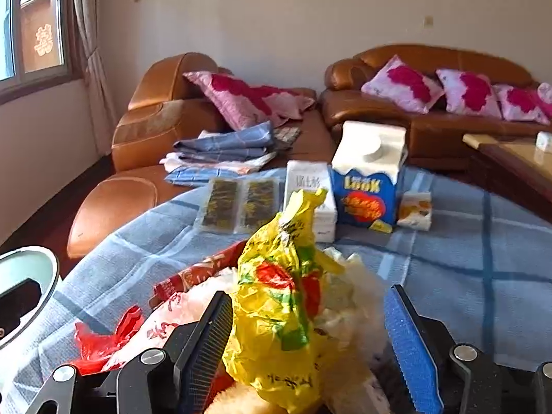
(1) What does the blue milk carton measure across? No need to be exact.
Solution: ~0.08 m
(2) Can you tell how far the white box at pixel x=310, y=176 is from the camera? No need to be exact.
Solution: ~0.39 m
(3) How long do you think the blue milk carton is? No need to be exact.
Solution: ~0.11 m
